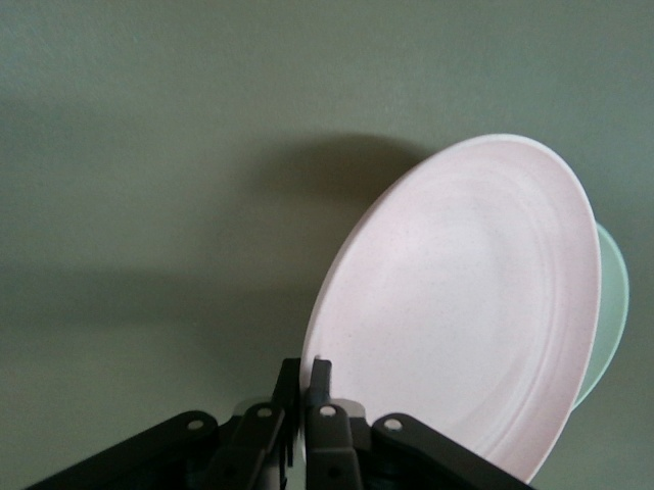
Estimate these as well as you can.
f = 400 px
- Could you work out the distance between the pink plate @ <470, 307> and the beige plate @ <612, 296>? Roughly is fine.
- Estimated: 6 inches.
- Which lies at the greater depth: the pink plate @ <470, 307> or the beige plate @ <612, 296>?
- It's the beige plate.
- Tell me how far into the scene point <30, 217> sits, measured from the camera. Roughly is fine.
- I'd estimate 8 inches.
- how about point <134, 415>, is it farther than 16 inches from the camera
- Nope.
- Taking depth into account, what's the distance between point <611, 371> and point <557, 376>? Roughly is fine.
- Approximately 6 inches.
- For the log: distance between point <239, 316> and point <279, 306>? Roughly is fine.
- My estimate is 1 inch.
